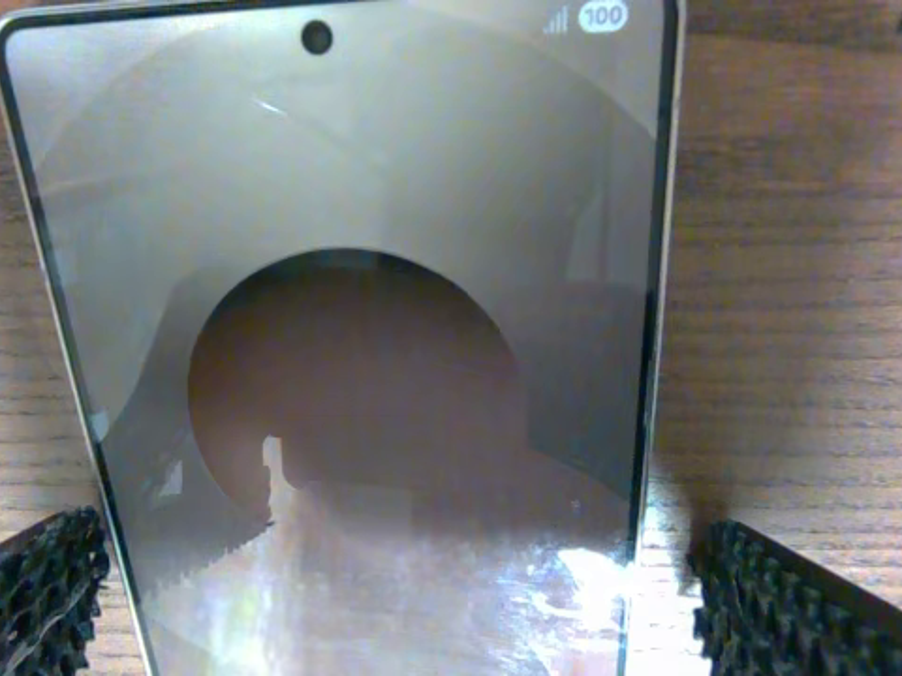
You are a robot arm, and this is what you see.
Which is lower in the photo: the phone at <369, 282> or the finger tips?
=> The finger tips.
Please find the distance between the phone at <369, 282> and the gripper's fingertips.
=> Approximately 4.5cm.
